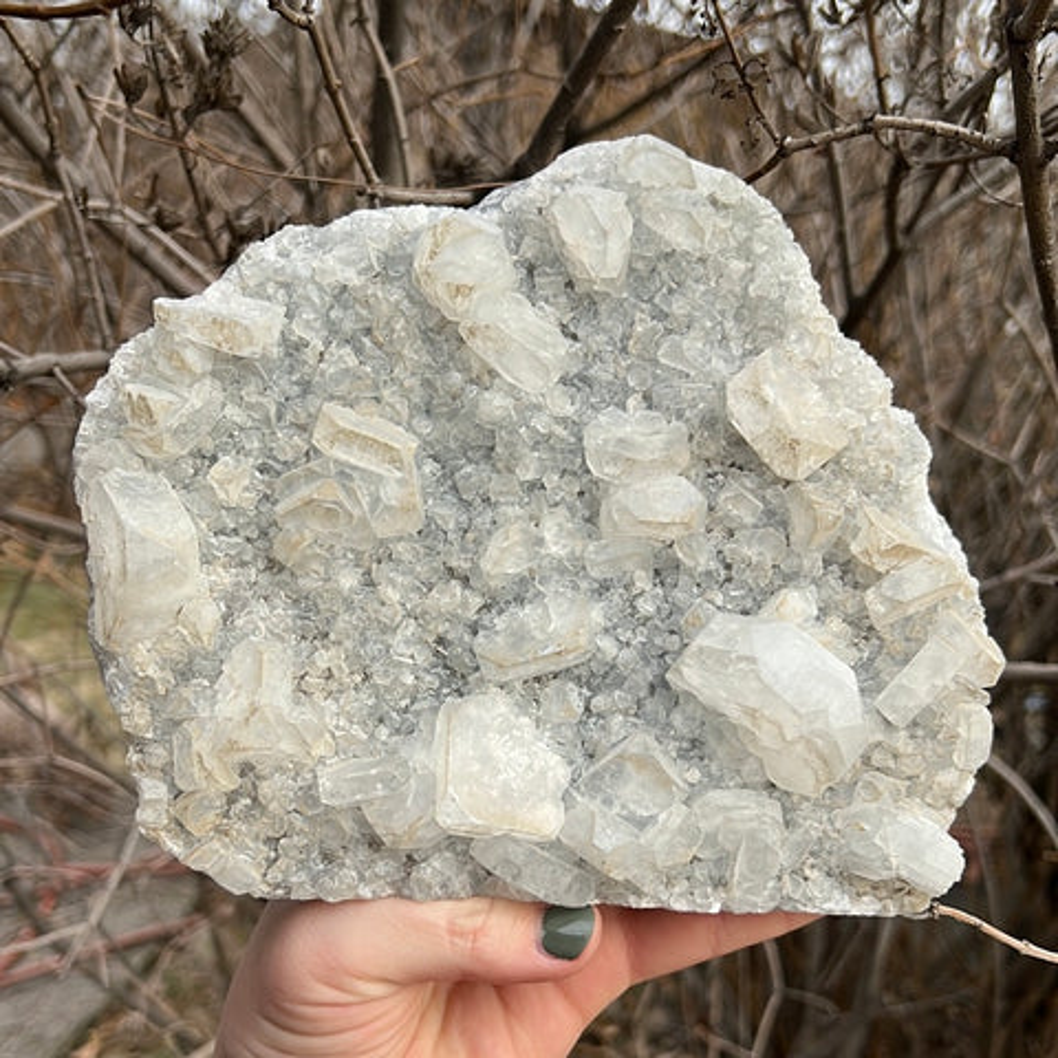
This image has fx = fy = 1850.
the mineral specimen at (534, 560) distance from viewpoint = 35.9 cm
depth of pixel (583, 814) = 35.4 cm
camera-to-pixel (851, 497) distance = 35.8 cm
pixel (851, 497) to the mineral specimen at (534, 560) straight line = 6.3 cm
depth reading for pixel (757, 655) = 34.7 cm
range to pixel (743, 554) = 35.8 cm
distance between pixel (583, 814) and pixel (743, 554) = 5.9 cm
